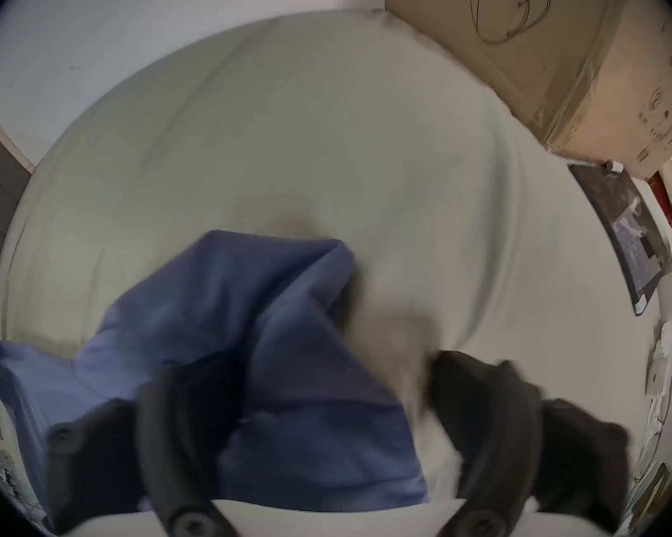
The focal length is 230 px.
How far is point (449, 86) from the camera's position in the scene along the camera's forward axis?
168 millimetres

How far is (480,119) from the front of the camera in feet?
0.488

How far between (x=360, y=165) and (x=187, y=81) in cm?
30.0

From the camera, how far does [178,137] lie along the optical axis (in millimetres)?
155

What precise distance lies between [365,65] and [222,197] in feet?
0.667

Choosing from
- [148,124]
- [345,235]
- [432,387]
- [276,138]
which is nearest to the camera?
[432,387]

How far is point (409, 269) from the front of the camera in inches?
4.27

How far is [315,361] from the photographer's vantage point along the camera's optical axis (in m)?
0.091

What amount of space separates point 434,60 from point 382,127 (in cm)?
18.7

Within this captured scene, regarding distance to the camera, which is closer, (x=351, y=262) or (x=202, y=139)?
(x=351, y=262)

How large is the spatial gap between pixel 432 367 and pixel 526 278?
7.5 cm

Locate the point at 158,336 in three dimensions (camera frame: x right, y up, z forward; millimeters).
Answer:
(-84, -33, 87)

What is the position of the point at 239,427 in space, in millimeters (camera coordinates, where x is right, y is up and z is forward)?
(-43, -72, 85)

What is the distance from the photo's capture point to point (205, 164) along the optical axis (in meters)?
0.138

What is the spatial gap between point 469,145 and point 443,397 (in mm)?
162

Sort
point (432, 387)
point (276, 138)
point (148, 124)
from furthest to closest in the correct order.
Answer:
point (148, 124), point (276, 138), point (432, 387)

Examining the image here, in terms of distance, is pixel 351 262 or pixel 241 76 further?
pixel 241 76

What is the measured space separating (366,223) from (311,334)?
0.061m

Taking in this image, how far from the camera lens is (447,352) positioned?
91 mm

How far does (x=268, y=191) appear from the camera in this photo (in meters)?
0.126

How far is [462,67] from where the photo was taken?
192 mm

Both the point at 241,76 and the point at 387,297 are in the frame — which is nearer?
the point at 387,297

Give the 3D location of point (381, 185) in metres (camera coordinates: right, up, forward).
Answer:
(0.026, 0.047, 0.125)
